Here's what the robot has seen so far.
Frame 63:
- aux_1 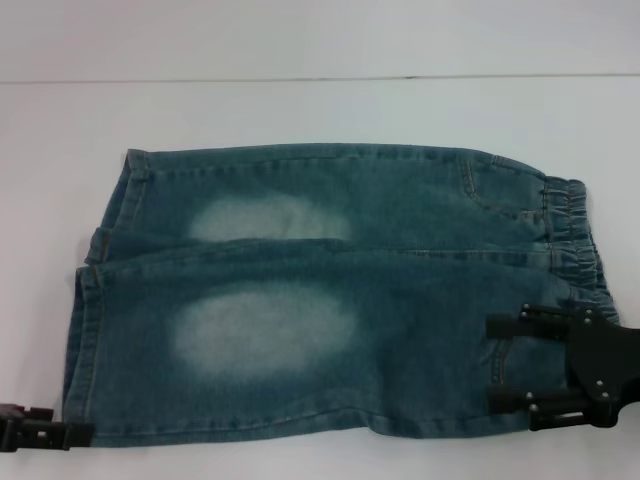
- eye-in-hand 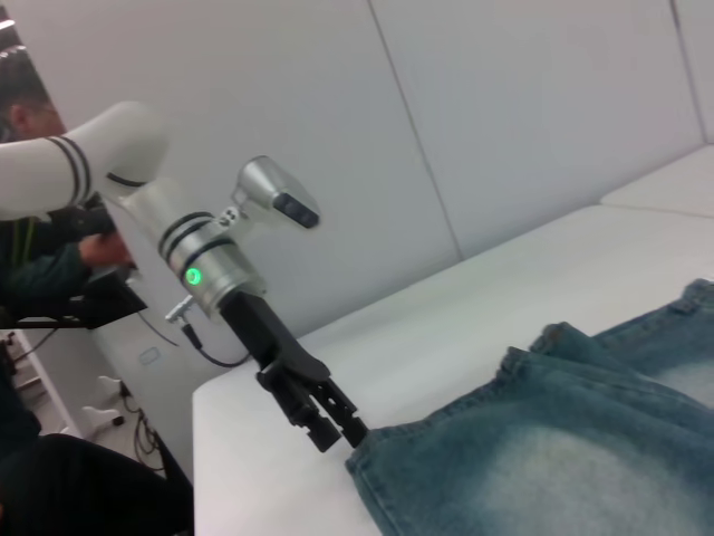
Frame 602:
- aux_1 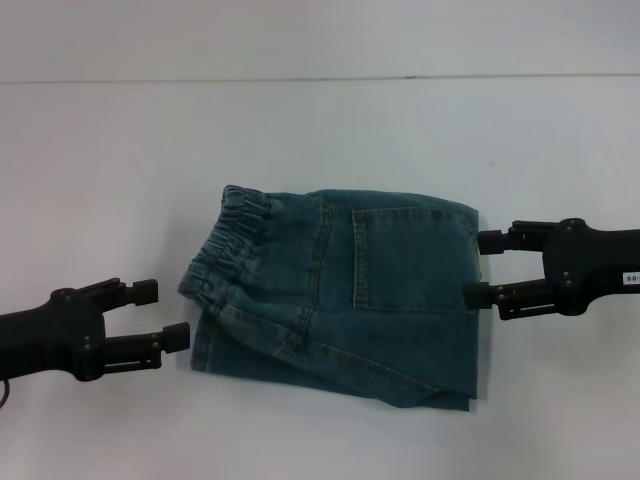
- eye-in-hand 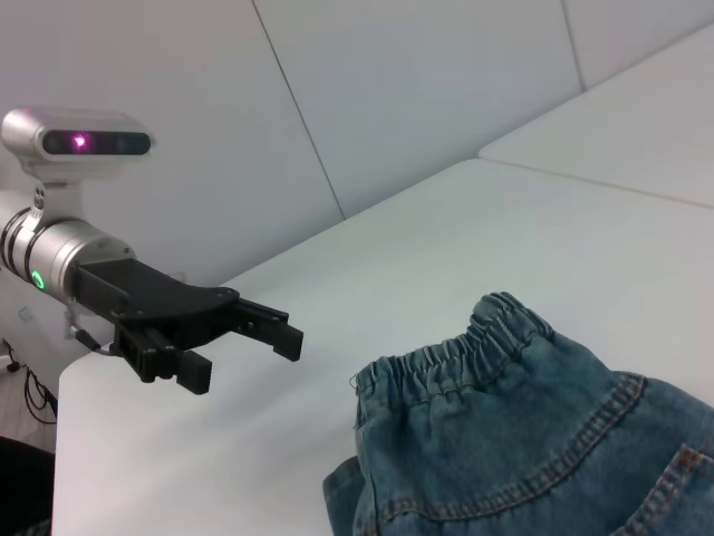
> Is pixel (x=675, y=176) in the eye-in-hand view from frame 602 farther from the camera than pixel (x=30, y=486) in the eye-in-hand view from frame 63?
nope
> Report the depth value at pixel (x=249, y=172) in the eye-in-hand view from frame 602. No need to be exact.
84 cm
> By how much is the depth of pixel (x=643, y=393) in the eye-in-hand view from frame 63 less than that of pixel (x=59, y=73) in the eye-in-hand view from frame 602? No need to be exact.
29 cm
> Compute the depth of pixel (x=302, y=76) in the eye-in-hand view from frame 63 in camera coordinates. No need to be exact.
84 cm
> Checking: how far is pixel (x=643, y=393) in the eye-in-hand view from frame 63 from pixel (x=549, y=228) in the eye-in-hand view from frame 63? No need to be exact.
48 cm
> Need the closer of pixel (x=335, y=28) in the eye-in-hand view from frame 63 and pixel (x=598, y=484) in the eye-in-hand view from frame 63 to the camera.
pixel (x=598, y=484) in the eye-in-hand view from frame 63
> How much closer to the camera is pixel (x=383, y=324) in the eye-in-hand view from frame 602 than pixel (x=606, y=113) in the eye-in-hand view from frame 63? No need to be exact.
33 cm
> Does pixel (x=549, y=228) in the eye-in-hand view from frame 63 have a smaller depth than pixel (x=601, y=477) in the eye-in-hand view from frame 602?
nope
